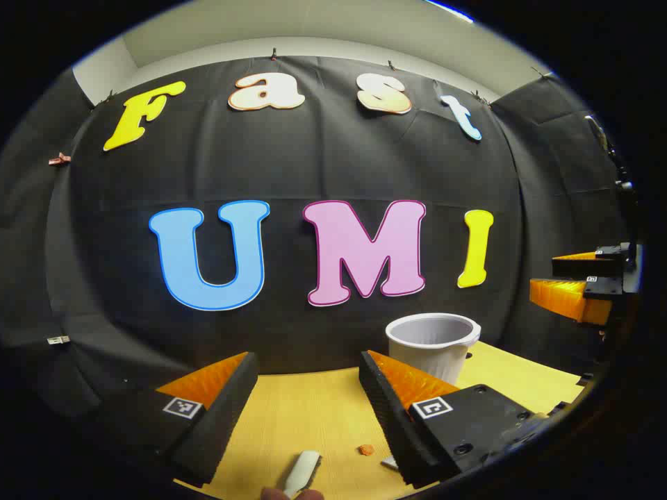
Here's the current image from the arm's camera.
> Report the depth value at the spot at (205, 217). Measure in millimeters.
495 mm
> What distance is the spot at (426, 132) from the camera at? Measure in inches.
25.6 in
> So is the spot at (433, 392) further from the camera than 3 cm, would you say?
yes
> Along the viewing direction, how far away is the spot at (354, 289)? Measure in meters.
0.609 m
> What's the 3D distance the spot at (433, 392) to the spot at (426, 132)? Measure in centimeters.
85.5 cm
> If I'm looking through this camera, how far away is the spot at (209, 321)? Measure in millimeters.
512 mm
